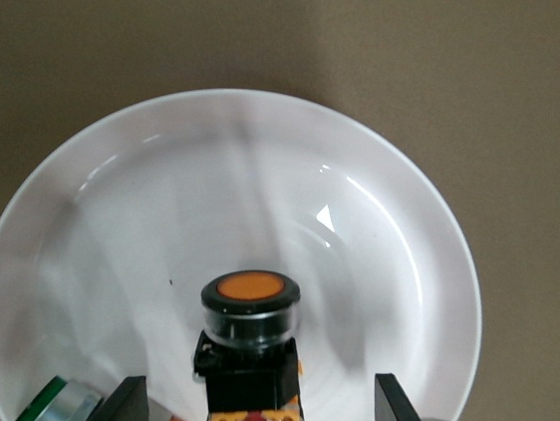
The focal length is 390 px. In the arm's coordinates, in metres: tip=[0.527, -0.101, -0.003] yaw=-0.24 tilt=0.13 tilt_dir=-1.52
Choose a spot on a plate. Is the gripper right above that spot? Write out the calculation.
Plate: at (187, 189)
Going straight down, the gripper lands at: (260, 381)
Error right in the picture ≈ -0.024 m
Error up in the picture ≈ 0.083 m
Picture right, in the arm's axes = (cos(yaw), sin(yaw)) = (cos(-0.24), sin(-0.24)) = (0.971, -0.238)
Picture up, in the arm's axes = (-sin(yaw), cos(yaw)) = (0.238, 0.971)
Move = error right × picture right + error up × picture up = -0.024 × (0.971, -0.238) + 0.083 × (0.238, 0.971) = (-0.004, 0.086) m
New position = tip + move = (0.527, -0.101) + (-0.004, 0.086) = (0.523, -0.015) m
Length of the move = √((-0.004)² + 0.086²) = 0.086 m
Lined up (within 0.02 m)? 0.086 ≥ 0.02, so no
